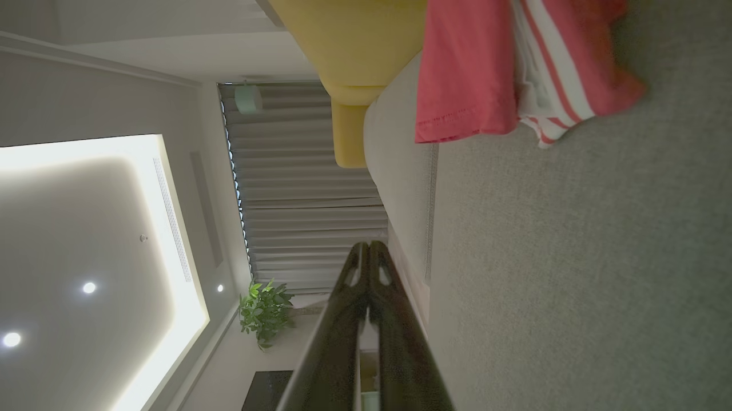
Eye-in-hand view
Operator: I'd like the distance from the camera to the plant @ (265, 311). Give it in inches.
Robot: 131.7 in
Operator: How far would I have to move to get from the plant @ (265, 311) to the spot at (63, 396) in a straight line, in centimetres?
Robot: 182.6 cm
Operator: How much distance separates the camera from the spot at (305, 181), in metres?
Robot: 3.713 m
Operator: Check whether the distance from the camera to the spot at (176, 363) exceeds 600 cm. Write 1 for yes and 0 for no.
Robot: 0
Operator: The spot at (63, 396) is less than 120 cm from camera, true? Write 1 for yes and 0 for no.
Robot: 0
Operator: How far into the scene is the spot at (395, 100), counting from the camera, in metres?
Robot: 0.829 m
